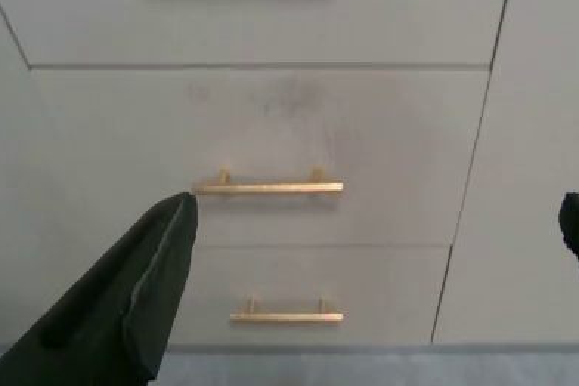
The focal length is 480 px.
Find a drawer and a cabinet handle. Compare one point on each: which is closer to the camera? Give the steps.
Drawer: at (251, 8), depth ~ 38.2 cm
Cabinet handle: at (248, 315), depth ~ 67.2 cm
Depths: 38.2 < 67.2
Closer: drawer
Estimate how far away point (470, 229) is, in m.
0.574
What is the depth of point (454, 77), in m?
0.429
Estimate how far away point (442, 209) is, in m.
0.548
